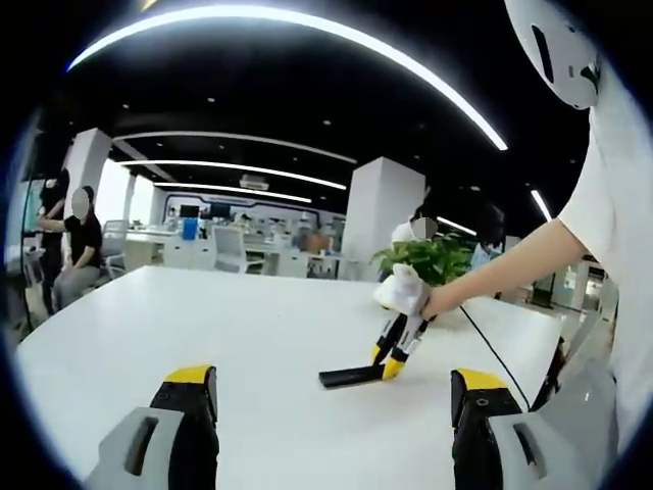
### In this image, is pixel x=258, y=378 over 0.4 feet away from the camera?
yep

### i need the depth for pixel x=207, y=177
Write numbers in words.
fourteen feet

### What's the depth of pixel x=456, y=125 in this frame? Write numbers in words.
seven feet

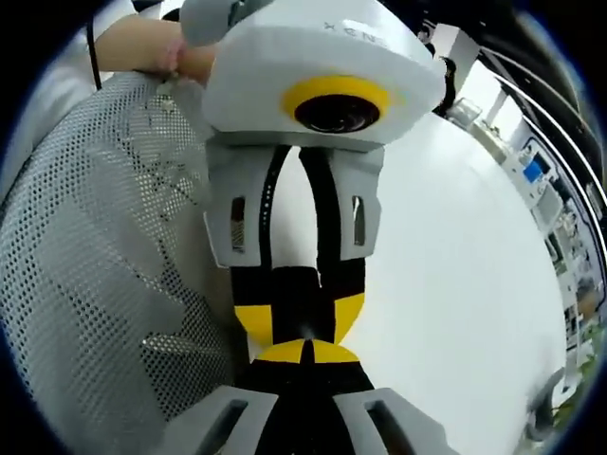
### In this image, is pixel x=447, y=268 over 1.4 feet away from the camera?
nope

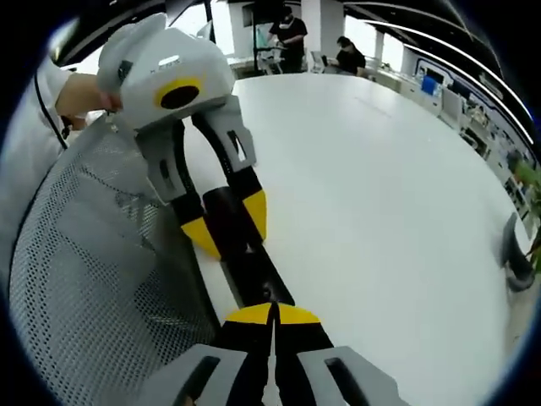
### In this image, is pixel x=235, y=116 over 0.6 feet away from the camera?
nope

